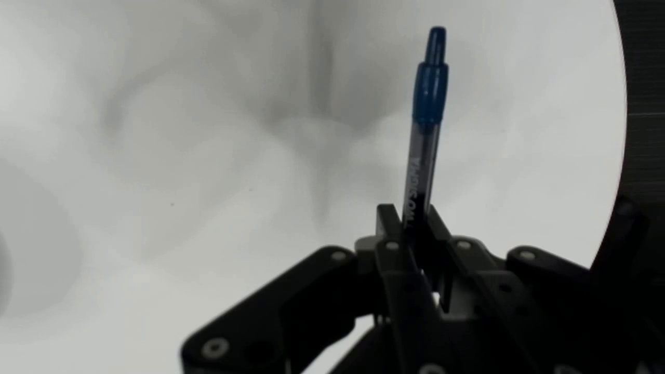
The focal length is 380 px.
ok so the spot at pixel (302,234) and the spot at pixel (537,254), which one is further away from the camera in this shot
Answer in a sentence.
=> The spot at pixel (302,234) is farther.
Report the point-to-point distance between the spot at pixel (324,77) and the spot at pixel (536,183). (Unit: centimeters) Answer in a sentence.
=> It's about 16.4 centimetres.
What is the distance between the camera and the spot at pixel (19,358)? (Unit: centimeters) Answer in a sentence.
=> That's 31.6 centimetres.
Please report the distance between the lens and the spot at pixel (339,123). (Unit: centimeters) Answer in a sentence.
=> It's 24.0 centimetres away.
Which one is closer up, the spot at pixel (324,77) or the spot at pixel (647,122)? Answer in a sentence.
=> The spot at pixel (324,77) is the nearer one.
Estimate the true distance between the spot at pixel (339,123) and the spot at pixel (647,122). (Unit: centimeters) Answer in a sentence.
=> It's about 118.6 centimetres.
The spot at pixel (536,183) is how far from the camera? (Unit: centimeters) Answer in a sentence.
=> The spot at pixel (536,183) sits about 26.6 centimetres away.
